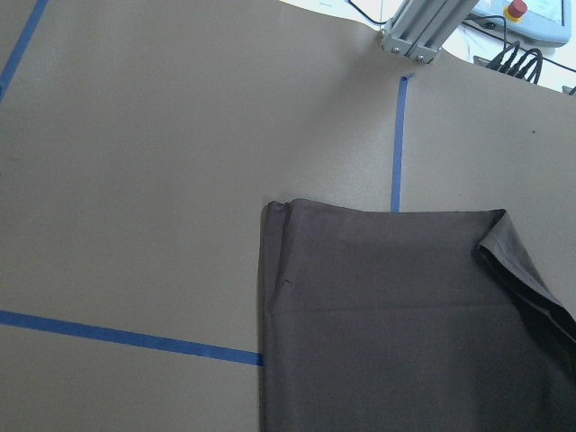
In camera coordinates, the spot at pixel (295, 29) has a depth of forty-nine centimetres.
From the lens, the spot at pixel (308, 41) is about forty-nine centimetres away.
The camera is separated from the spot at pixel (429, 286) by forty-two centimetres.
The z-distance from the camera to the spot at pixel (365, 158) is forty-six centimetres.
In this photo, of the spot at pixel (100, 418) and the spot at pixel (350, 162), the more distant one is the spot at pixel (350, 162).
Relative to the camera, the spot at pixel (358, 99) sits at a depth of forty-eight centimetres.
